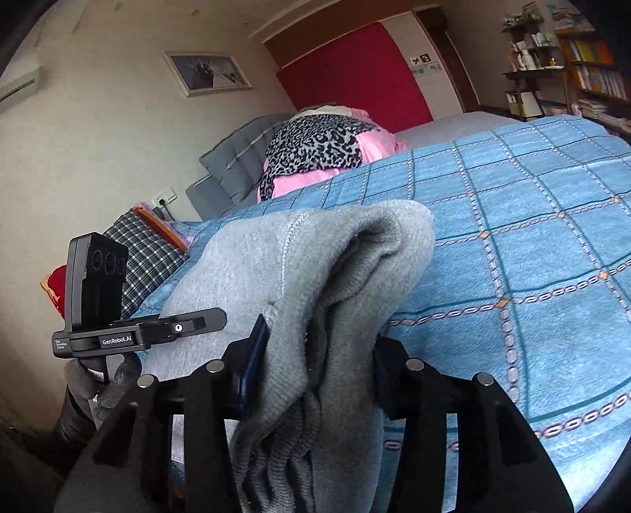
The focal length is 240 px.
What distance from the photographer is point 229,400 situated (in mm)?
69

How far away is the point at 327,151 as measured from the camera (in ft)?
3.415

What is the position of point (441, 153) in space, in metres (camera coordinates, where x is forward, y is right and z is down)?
(0.522, 0.333, -0.274)

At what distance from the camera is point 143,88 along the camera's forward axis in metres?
1.098

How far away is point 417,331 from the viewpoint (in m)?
0.206

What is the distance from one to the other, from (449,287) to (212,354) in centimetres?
22.8

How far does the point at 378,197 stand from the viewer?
0.525 metres

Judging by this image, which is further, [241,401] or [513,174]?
[513,174]

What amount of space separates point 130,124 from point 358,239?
173.0cm

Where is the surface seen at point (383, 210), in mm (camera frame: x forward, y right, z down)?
(107, 33, -23)

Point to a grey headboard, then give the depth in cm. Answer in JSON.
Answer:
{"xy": [237, 161], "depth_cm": 151.0}

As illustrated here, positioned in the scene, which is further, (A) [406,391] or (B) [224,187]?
(B) [224,187]

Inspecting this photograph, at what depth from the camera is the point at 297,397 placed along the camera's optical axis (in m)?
0.085

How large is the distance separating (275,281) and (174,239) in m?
1.011

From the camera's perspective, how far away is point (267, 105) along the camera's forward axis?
249.5 centimetres

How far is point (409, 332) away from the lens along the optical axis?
0.211 meters

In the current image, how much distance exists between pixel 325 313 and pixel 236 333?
7.3 cm

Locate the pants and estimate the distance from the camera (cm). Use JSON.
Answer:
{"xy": [323, 276], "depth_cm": 10.2}
